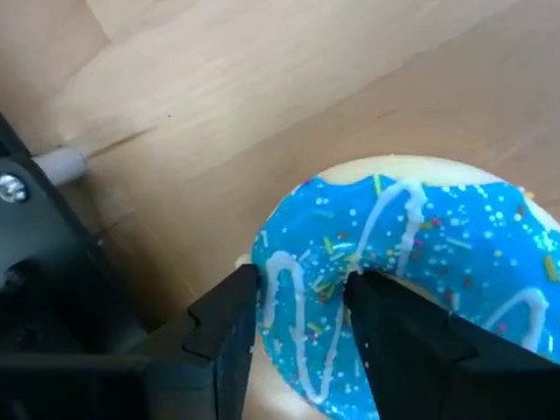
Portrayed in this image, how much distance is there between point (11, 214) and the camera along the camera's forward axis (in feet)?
0.359

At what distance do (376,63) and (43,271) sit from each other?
4.53 inches

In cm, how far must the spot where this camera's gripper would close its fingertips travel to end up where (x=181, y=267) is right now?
4.1

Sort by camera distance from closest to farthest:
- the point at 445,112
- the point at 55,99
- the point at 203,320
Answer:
the point at 203,320, the point at 445,112, the point at 55,99

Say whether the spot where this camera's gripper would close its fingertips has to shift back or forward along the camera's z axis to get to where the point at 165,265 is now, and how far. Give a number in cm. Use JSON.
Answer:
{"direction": "forward", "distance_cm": 2.0}

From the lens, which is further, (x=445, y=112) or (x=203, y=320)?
(x=445, y=112)

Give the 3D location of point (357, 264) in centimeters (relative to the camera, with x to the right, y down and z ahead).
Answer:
(1.7, 1.2, 8.5)

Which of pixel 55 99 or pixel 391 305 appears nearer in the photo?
pixel 391 305

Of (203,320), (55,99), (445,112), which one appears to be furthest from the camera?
(55,99)

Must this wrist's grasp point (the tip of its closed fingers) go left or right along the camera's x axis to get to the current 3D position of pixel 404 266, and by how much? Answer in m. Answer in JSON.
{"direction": "right", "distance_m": 0.023}

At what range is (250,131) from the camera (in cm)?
10.1

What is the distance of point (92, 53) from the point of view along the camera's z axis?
0.335ft

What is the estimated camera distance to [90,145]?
11.6cm

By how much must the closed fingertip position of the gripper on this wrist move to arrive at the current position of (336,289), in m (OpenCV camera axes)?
(0.010, -0.002, -0.021)

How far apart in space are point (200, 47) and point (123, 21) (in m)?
0.023

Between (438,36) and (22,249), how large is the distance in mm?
129

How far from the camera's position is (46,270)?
0.116 m

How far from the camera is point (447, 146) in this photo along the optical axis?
0.092 meters

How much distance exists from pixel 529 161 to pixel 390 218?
0.124 feet

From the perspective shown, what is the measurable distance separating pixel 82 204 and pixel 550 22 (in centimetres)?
13.7

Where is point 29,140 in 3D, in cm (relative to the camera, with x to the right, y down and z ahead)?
(-8.4, -2.3, 12.0)

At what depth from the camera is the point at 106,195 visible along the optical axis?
0.123 meters

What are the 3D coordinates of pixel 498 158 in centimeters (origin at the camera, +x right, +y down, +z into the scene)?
(5.0, -1.2, 9.0)

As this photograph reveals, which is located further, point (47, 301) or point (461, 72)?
point (47, 301)

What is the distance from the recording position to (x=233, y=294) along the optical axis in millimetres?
81

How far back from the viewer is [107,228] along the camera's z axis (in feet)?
0.424

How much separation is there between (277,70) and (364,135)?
27mm
